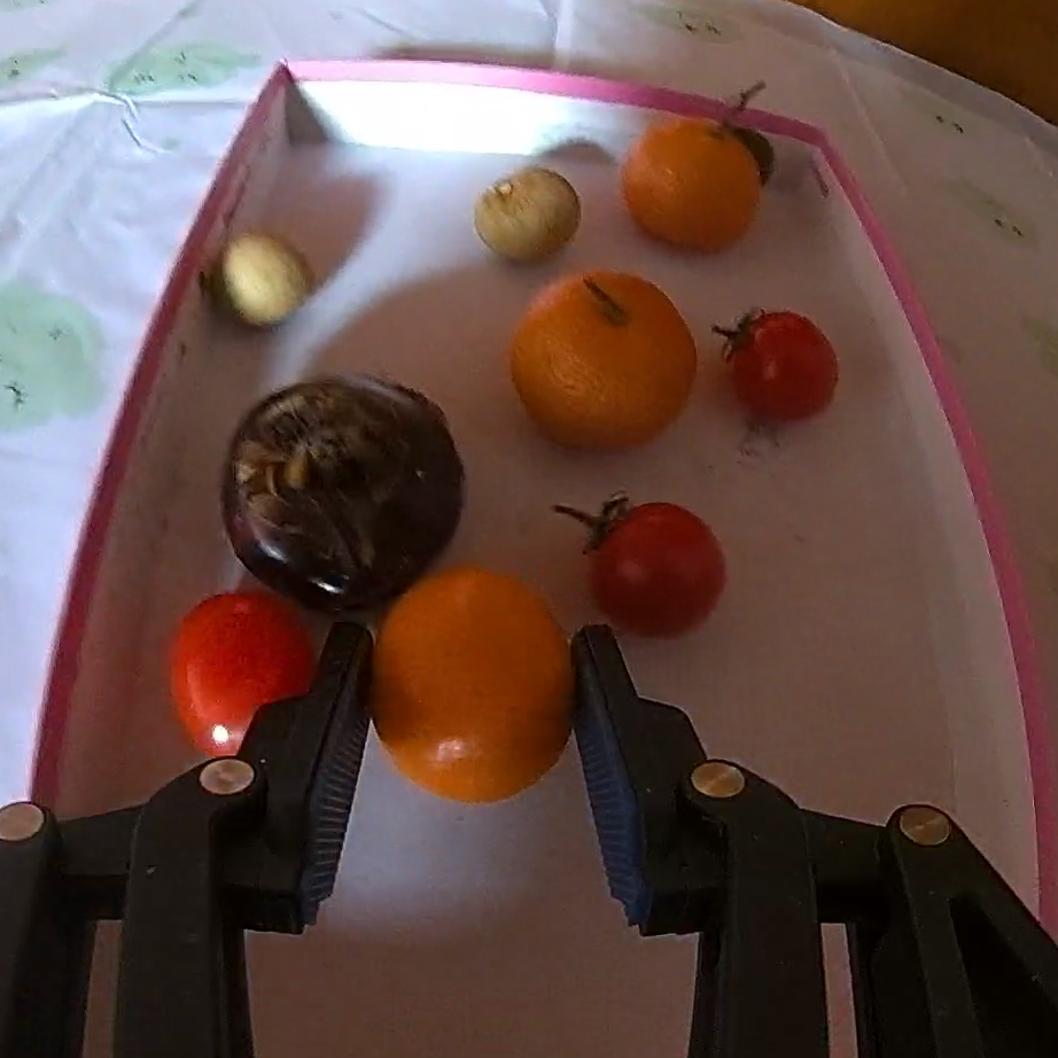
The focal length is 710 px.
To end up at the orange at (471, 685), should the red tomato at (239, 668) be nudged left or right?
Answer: Right
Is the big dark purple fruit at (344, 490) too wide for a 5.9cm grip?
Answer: No
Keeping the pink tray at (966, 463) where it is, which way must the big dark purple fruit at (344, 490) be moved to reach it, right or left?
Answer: Right
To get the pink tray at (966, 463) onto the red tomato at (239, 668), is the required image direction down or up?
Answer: Down
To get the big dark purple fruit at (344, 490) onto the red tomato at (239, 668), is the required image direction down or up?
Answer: Down
